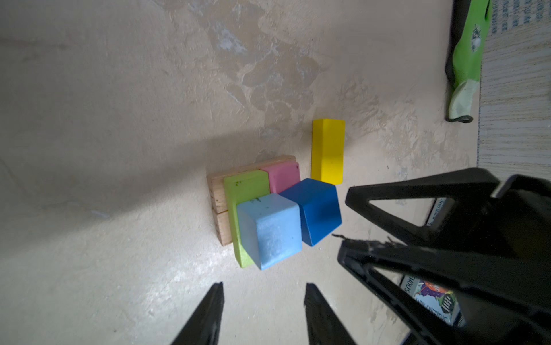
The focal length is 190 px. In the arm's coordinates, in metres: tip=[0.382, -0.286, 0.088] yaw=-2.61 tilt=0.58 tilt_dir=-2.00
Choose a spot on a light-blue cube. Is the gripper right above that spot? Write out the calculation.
Light-blue cube: pixel (268, 216)
Going straight down, the gripper lands at: (230, 235)
Error right in the image ≈ 0.011 m
Error up in the image ≈ 0.023 m
Image right, in the arm's axes = (cos(yaw), sin(yaw)) = (cos(-2.61), sin(-2.61)) = (-0.862, -0.507)
Image up, in the arm's axes = (-sin(yaw), cos(yaw)) = (0.507, -0.862)
Move = error right · image right + error up · image up = 0.011 · (-0.862, -0.507) + 0.023 · (0.507, -0.862) = (0.002, -0.025) m
Goal = tip + move = (0.382, -0.286) + (0.002, -0.025) = (0.384, -0.311) m
Length of the move = √(0.002² + (-0.025)²) = 0.025 m
Lined up (within 0.02 m)? 0.025 ≥ 0.02, so no
